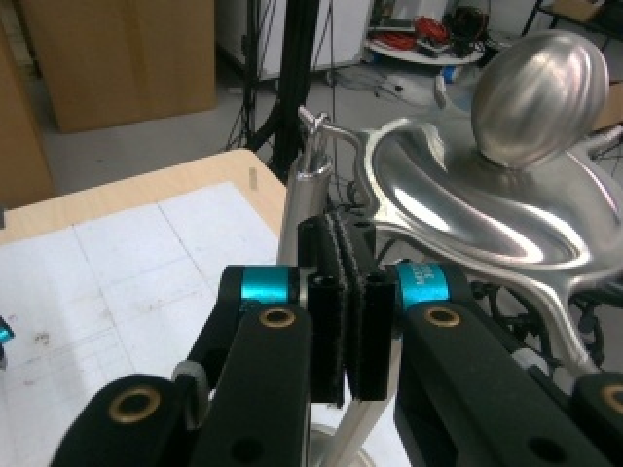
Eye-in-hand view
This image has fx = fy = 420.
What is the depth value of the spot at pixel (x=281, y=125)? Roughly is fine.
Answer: The camera is 155 cm from the spot at pixel (x=281, y=125).
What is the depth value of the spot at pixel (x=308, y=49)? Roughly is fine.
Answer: The camera is 135 cm from the spot at pixel (x=308, y=49).
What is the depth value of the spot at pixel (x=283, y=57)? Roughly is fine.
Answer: The camera is 140 cm from the spot at pixel (x=283, y=57).
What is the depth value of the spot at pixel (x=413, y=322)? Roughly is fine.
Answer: The camera is 7 cm from the spot at pixel (x=413, y=322).
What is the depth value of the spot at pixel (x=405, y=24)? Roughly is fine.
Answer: The camera is 266 cm from the spot at pixel (x=405, y=24).
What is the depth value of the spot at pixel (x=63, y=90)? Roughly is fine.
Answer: The camera is 167 cm from the spot at pixel (x=63, y=90).
